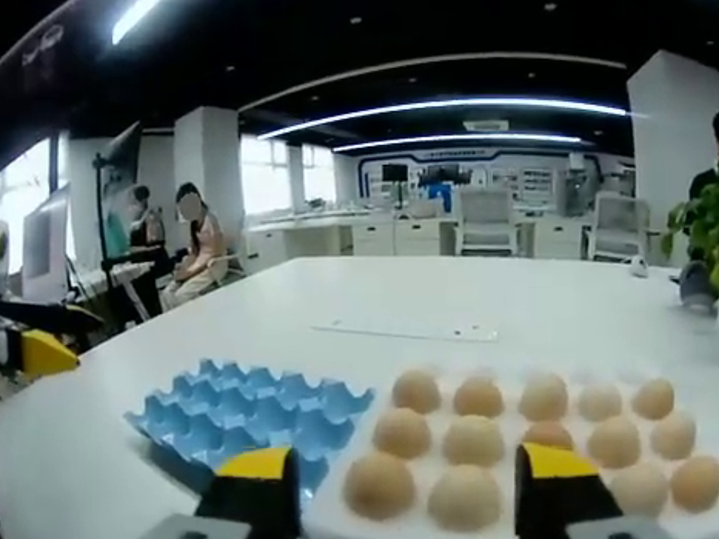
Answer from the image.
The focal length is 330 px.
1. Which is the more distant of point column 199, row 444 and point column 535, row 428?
Point column 199, row 444 is the more distant one.
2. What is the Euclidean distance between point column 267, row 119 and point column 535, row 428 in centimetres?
Straight line: 592.3cm.
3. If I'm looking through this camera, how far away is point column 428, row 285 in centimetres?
Looks like 71.3cm.
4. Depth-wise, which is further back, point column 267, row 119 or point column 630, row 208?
Point column 267, row 119 is the more distant one.
